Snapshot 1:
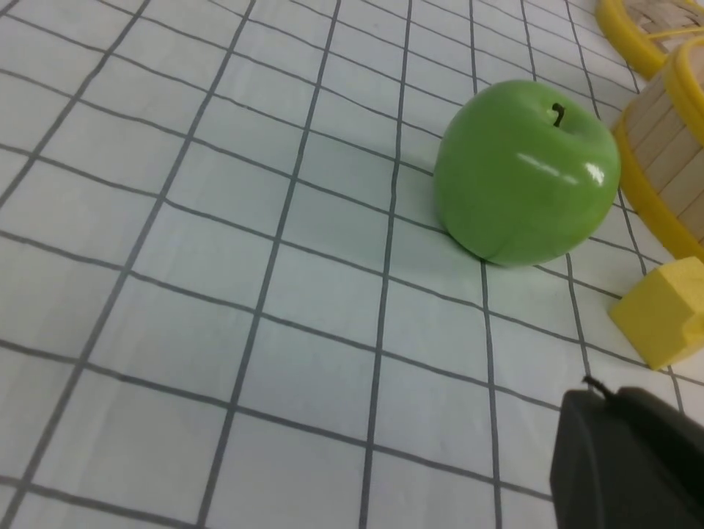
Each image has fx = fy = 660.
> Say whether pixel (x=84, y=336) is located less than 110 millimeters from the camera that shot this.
No
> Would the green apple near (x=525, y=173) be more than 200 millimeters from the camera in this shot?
Yes
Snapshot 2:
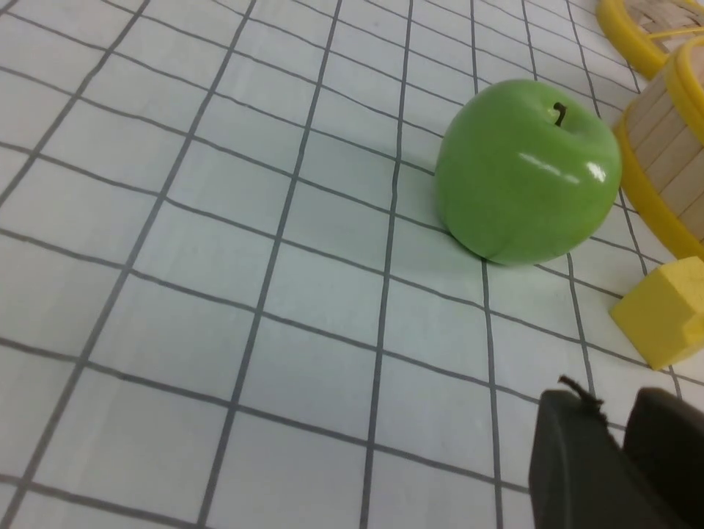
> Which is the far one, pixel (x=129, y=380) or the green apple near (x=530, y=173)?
The green apple near (x=530, y=173)
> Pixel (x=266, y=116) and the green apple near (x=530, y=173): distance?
131 millimeters
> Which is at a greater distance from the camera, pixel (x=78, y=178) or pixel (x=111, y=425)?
Pixel (x=78, y=178)
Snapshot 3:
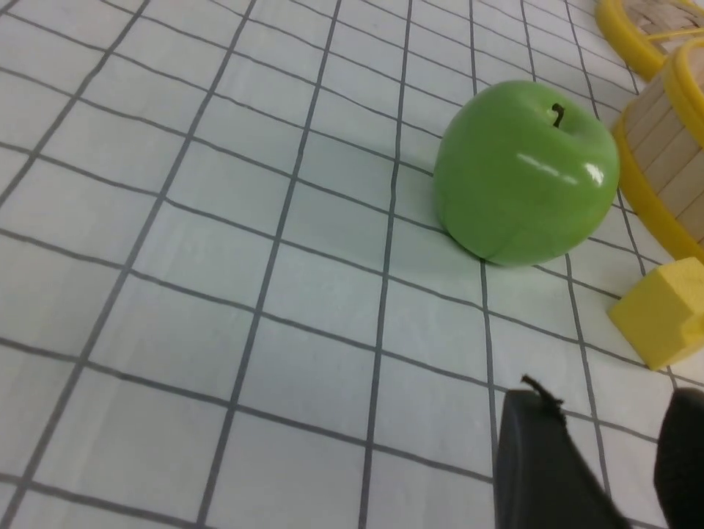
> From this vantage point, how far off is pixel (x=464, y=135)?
286 millimeters
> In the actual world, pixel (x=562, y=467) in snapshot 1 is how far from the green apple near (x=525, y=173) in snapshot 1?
178 millimeters
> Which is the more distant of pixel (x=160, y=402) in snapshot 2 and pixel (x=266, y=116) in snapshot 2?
Pixel (x=266, y=116) in snapshot 2
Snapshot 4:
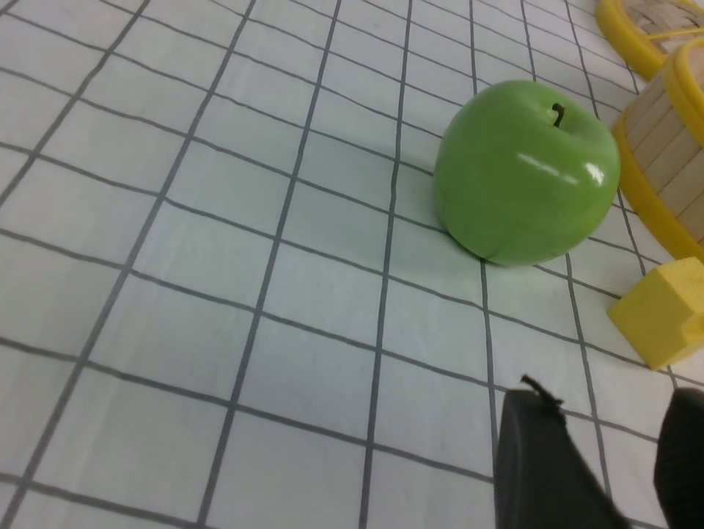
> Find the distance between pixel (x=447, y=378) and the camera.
261 millimeters
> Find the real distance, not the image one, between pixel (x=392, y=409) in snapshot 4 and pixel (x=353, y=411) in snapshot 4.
16 millimeters
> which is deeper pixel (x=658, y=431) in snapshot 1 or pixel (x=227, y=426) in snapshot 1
Pixel (x=227, y=426) in snapshot 1
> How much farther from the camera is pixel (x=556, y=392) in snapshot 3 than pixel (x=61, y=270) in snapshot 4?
49 millimeters
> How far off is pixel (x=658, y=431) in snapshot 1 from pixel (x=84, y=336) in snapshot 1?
176 millimeters
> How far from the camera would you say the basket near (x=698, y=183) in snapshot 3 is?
364 millimeters
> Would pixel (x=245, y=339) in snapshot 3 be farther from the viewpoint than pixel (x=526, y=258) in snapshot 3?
No
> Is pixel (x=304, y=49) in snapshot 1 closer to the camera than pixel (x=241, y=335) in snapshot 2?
No
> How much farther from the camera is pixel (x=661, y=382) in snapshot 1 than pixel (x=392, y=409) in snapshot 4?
66 millimeters
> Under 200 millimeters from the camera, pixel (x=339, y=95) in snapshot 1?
No
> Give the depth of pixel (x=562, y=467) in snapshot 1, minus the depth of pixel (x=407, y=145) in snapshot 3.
-243 millimeters
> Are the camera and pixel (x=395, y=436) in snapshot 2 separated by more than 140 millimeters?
Yes
